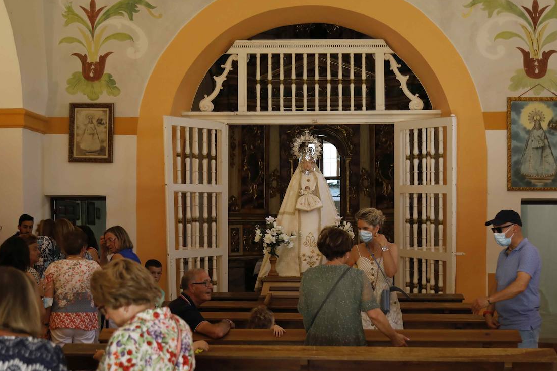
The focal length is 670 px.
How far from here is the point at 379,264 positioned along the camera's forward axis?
17.5 ft

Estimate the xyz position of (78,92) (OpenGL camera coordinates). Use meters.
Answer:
(-2.58, 1.20, -8.65)

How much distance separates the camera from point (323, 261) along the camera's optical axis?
9.16 meters

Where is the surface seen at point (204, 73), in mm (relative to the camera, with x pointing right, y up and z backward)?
(-1034, 1555, -9334)

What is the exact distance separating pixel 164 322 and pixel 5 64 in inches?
242

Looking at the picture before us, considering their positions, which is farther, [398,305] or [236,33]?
[236,33]

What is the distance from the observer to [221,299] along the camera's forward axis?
296 inches

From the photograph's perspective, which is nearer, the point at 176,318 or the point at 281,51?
the point at 176,318

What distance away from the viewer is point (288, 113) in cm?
898

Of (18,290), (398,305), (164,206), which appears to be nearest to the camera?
(18,290)

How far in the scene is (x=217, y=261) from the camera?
29.5 ft

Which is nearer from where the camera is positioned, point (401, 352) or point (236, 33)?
point (401, 352)

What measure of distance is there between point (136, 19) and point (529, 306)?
604 centimetres

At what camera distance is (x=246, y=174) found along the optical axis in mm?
14587

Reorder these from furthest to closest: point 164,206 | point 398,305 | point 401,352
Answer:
point 164,206 → point 398,305 → point 401,352

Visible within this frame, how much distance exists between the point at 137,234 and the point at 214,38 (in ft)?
8.91

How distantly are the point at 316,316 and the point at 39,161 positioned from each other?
5.67m

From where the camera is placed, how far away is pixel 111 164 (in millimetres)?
8641

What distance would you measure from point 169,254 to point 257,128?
679cm

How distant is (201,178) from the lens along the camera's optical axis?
911 centimetres

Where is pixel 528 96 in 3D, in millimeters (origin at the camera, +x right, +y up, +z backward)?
(3149, 1124, -8457)

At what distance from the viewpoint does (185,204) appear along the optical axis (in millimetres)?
9301

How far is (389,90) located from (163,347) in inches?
491
